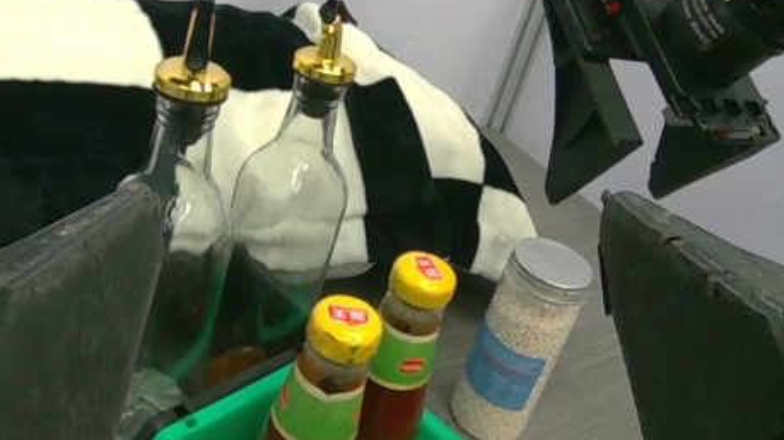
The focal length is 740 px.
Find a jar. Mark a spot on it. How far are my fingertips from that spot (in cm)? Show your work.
Where the fingertips would meet: at (380, 205), depth ≈ 14.9 cm
Jar: at (545, 282), depth ≈ 48.3 cm
Forward = object depth − fingertip depth = 48.3 − 14.9 = 33.4 cm
Right of the fingertips ≈ 10.3 cm
Down from the fingertips ≈ 9.0 cm
Straight-line distance = √(forward² + right² + down²) = √(33.4² + 10.3² + 9.0²) = 36.1 cm
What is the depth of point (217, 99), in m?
0.34
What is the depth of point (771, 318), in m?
0.08
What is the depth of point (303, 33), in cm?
64.6
